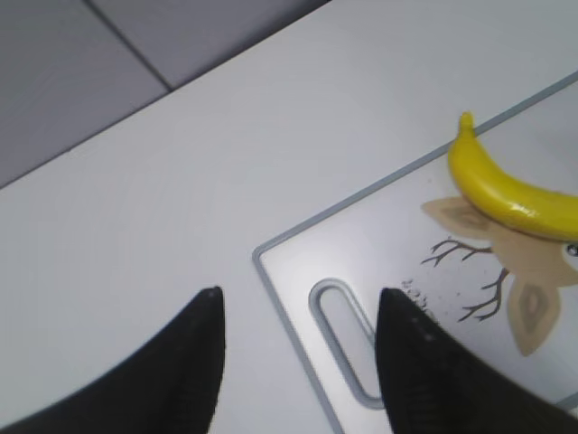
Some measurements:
> How far off is the spot at <83, 143> from the spot at <436, 40>?
1) 386 mm
2) 715 mm
1
> How far off is the spot at <188, 226> from the spot at <125, 215>?
1) 72 mm
2) 125 mm
3) 219 mm
4) 382 mm
1
> How far off is the spot at <288, 364> from the spot at <188, 319>?
1) 305 mm
2) 188 mm
1
> What's the camera depth reading for the spot at <83, 143>?
1) 492 mm
2) 334 mm
3) 227 mm
1
> When you look at this photo, can you tell me which of the two, the spot at <86, 232> or the spot at <188, 319>, is positioned farther away from the camera that took it?
1) the spot at <188, 319>
2) the spot at <86, 232>
2
> Give me the range from the camera to the spot at <125, 215>.
1) 271 mm
2) 96 mm
3) 161 mm
4) 455 mm
4
